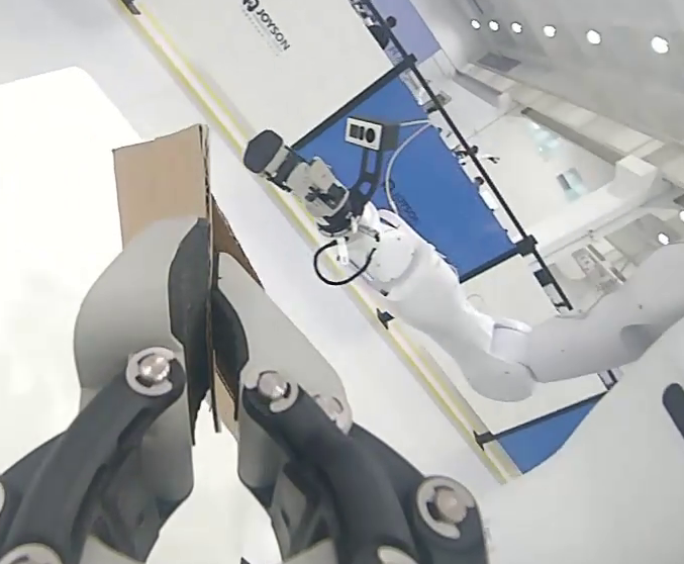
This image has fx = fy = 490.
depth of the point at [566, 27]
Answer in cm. 681.0 cm
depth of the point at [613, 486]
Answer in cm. 48.6 cm
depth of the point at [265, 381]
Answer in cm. 8.9 cm
